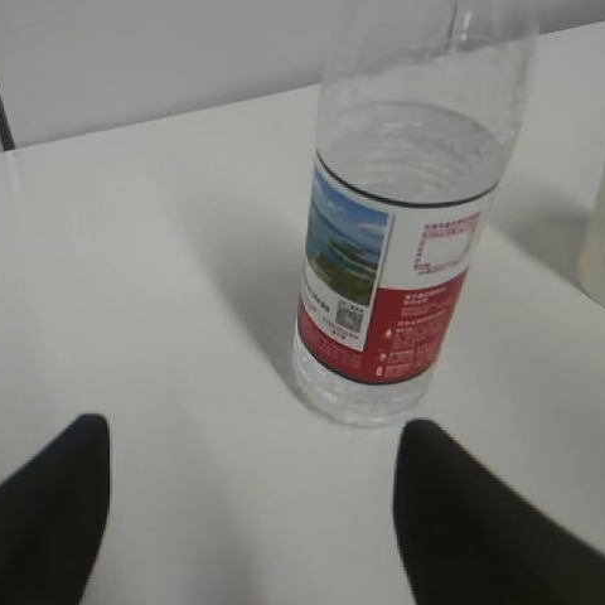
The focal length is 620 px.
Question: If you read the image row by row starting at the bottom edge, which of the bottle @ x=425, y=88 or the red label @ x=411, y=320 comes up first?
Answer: the red label

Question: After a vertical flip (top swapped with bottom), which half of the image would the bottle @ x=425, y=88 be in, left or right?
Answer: right

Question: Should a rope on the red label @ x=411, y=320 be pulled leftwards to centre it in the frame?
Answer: yes

